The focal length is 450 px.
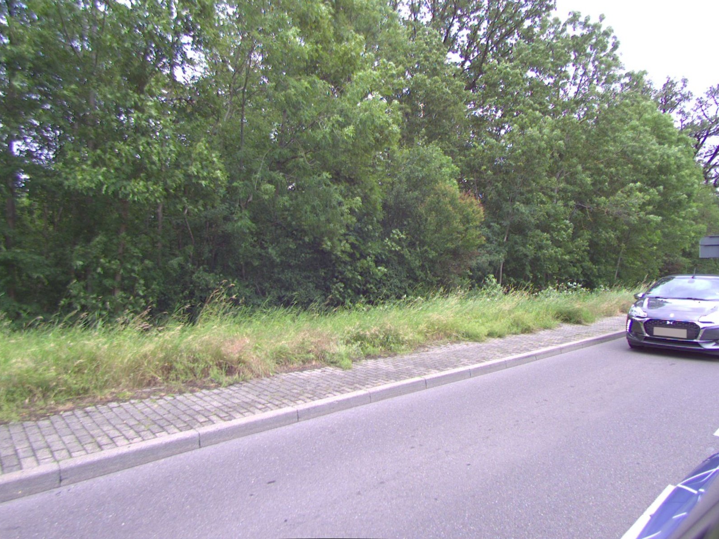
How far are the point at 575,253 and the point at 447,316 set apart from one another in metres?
15.6

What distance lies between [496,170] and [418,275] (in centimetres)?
868

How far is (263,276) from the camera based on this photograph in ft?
43.9

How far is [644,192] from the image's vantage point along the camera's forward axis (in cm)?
2415

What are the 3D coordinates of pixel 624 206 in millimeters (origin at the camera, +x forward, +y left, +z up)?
(21894, -12524, 2879)

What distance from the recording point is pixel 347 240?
1309 centimetres

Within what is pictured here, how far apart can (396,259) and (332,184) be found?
155 inches

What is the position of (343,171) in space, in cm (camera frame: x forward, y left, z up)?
(1209, 46, 255)

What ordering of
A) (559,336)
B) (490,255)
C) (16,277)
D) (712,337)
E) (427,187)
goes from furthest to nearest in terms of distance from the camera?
(490,255) → (427,187) → (16,277) → (559,336) → (712,337)

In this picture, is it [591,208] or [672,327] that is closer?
[672,327]

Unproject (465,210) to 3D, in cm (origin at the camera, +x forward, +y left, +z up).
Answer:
(1574, -368, 196)

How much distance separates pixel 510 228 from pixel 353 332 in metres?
16.6

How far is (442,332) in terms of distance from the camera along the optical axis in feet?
28.3

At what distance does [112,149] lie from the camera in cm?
881

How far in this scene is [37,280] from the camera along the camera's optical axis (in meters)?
10.3

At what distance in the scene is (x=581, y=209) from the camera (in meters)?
22.3

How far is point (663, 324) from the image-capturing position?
8405mm

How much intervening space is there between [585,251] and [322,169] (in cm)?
1603

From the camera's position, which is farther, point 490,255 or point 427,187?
point 490,255

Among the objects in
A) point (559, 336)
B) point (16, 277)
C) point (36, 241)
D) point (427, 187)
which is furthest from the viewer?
point (427, 187)

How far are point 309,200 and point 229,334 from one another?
663cm

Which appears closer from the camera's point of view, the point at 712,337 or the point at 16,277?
the point at 712,337

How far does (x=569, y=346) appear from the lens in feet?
28.3
